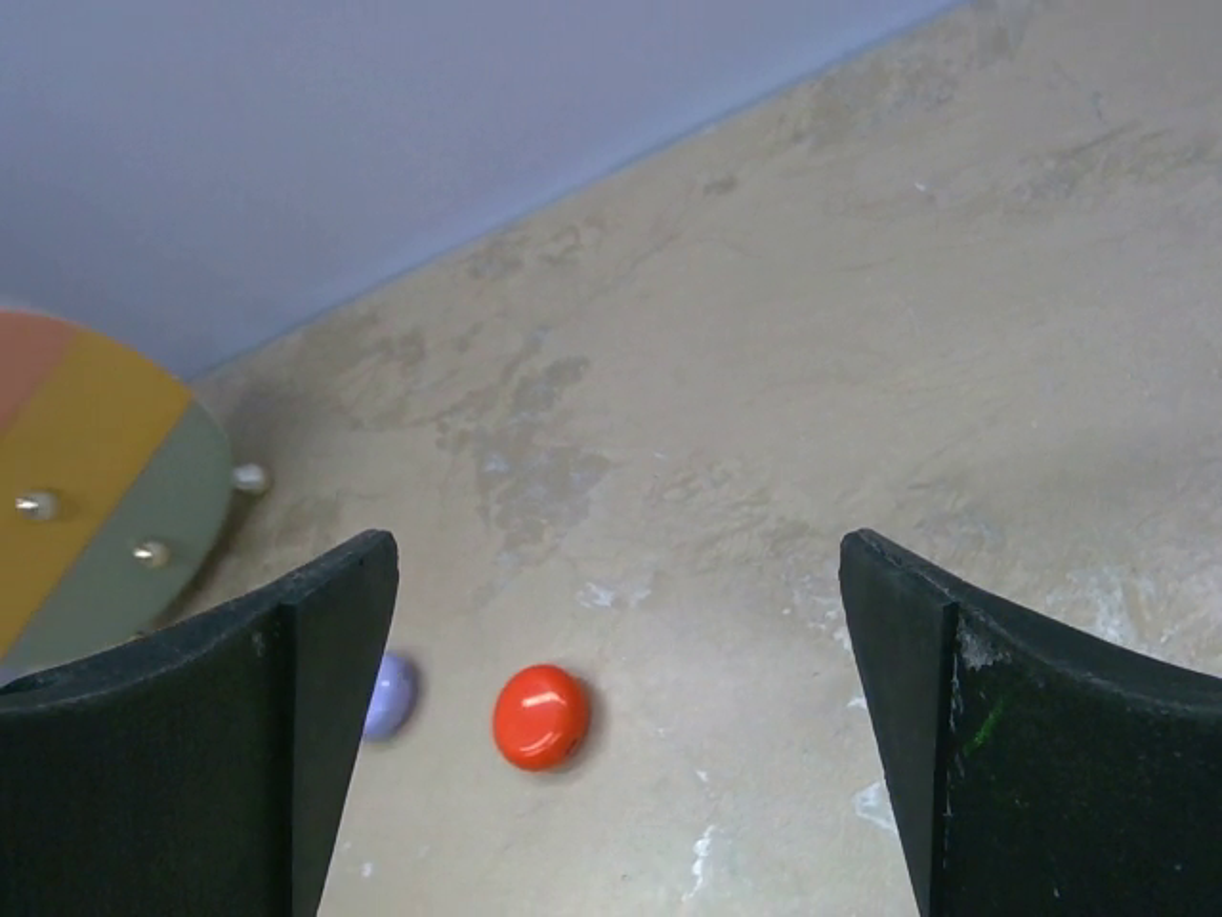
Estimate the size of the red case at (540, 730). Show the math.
Actual size ≈ 4.7 cm
Edges: (540, 665), (540, 770)
Apparent size = 770 - 665 = 105 px
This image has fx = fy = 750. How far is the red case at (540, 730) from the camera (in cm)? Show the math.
Distance = focal length · actual size / apparent size = 750 · 4.7 / 105 = 33.6 cm
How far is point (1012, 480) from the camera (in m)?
0.311
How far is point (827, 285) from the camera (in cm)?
41.2
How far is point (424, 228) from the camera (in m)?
0.665
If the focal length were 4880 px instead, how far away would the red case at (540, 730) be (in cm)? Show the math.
Distance = focal length · actual size / apparent size = 4880 · 4.7 / 105 = 218.4 cm
